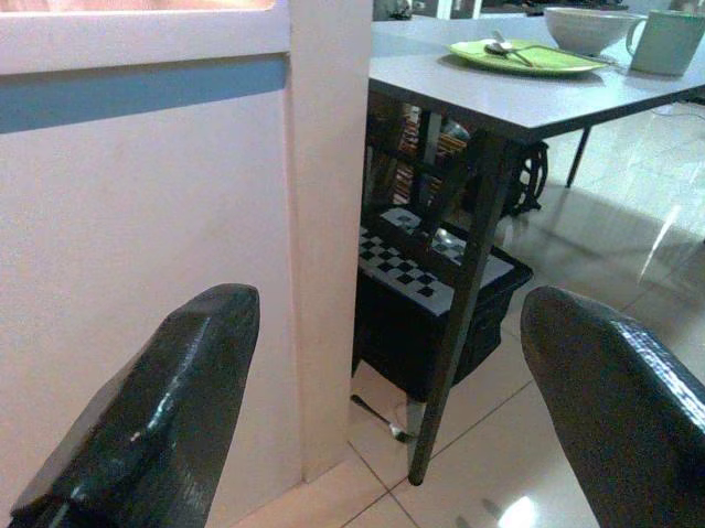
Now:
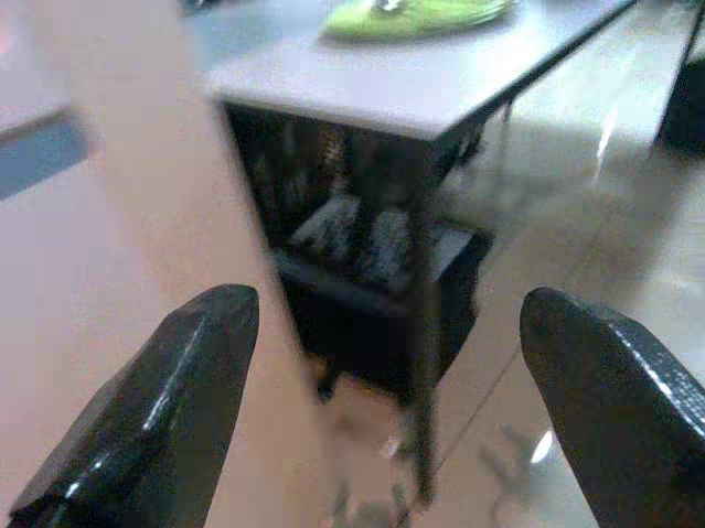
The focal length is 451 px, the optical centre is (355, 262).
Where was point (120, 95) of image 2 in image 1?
[318, 53]
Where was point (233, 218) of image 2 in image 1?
[350, 165]
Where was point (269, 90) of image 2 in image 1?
[402, 82]
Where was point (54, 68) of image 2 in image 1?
[291, 25]
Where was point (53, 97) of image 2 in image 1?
[283, 42]
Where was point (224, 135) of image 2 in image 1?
[366, 102]
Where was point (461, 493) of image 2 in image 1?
[447, 484]
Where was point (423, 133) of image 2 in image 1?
[510, 131]
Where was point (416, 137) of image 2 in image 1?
[505, 133]
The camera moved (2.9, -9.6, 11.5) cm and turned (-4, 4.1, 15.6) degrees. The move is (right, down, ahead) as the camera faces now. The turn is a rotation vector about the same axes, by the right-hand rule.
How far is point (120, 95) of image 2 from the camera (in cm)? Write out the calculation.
Match in image 1: (318, 53)
Lens distortion: small
Without the rotation = (318, 53) rotated by (4, -4.1, -15.6) degrees = (222, 34)
Shift in x = 222 - 120 = 102 px
Pixels from centre = 222 - 355 = -133 px
Depth = (focal length * move right - pixels from centre * move ahead) / shift = (451 * 2.9 - (-133) * 11.5) / 102 = (1307.9 - (-1529.5)) / 102 = 2837.4 / 102 = 27.8 cm
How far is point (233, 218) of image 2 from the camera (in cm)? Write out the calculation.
Match in image 1: (350, 165)
Lens distortion: small
Without the rotation = (350, 165) rotated by (4, -4.1, -15.6) degrees = (287, 141)
Shift in y = 141 - 218 = -77 px
Pixels from centre = 141 - 262 = -121 px
Depth = (focal length * move down - pixels from centre * move ahead) / shift = (451 * (-9.6) - (-121) * 11.5) / (-77) = (-4329.6 - (-1391.5)) / (-77) = -2938.1 / (-77) = 38.2 cm
